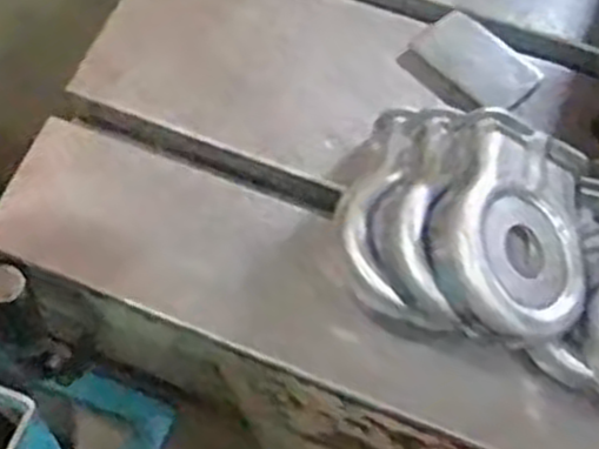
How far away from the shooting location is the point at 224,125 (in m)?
0.644

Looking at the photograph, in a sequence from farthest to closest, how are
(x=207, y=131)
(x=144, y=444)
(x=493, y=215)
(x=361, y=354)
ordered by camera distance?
(x=144, y=444) > (x=207, y=131) > (x=361, y=354) > (x=493, y=215)

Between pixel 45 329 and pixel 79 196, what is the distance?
0.119 metres

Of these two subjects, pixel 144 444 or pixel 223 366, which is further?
pixel 144 444

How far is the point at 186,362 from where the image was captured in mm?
645

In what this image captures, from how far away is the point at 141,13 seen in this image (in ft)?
2.183

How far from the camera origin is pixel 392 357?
0.579 meters

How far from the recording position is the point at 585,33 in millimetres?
690

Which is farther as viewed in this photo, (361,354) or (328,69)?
(328,69)

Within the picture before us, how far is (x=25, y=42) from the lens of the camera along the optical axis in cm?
162.7

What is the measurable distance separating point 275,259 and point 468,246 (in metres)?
0.142

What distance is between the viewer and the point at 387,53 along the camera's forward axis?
0.674m

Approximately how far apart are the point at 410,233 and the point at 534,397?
134 millimetres

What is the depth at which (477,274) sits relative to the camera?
50.6 centimetres

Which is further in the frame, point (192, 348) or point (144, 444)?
point (144, 444)

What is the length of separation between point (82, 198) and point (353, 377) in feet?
0.673

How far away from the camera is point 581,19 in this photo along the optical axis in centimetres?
69.3

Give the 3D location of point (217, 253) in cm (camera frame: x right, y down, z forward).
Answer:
(-5.4, 1.9, 59.7)

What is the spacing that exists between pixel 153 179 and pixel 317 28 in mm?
174

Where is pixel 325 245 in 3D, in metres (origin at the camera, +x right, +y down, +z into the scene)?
(0.016, 0.013, 0.605)

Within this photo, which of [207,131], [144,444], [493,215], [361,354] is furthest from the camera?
[144,444]

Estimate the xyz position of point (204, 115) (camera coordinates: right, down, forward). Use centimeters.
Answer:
(-6.7, -7.6, 64.5)

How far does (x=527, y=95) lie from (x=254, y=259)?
22.9 centimetres
